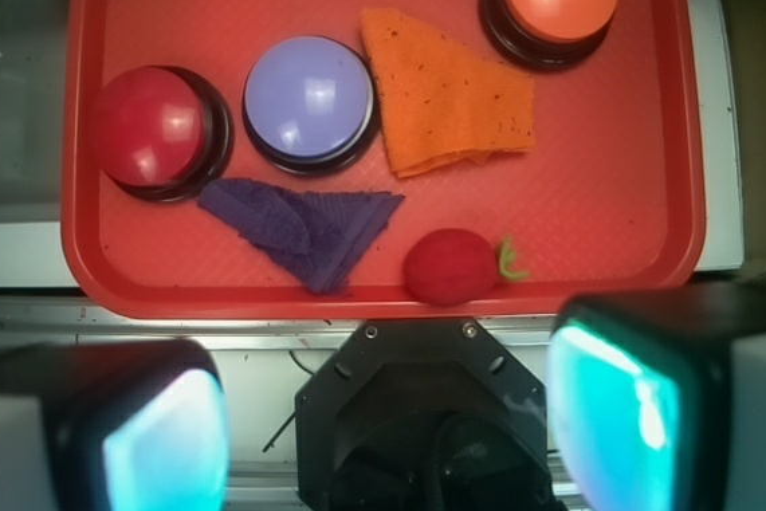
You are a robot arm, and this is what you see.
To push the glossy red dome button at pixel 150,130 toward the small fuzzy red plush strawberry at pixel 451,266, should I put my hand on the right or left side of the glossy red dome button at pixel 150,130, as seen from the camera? Left
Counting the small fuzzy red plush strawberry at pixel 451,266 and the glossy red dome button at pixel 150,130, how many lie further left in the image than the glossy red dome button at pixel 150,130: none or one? None
